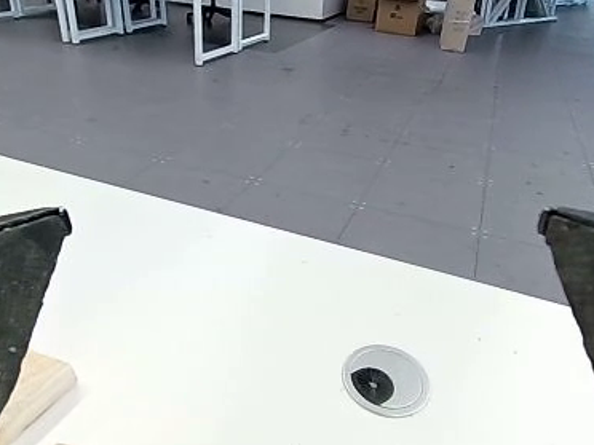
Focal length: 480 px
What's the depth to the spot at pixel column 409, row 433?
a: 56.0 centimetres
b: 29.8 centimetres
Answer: b: 29.8 centimetres
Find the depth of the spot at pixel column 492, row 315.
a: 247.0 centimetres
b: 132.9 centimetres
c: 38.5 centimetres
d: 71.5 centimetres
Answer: c: 38.5 centimetres
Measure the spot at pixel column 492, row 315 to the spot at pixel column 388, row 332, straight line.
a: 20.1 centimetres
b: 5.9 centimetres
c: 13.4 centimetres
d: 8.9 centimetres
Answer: d: 8.9 centimetres
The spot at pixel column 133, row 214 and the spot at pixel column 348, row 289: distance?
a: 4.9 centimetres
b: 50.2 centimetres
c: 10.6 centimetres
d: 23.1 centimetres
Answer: d: 23.1 centimetres
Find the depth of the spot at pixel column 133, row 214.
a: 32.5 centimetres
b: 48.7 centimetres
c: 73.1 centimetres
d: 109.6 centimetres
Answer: b: 48.7 centimetres
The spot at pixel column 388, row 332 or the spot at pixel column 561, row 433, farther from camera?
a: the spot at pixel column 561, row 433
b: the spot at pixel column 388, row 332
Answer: b: the spot at pixel column 388, row 332
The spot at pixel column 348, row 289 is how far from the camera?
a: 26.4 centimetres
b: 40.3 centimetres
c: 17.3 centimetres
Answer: b: 40.3 centimetres
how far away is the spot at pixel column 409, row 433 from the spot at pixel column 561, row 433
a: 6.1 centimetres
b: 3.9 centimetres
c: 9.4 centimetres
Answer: c: 9.4 centimetres
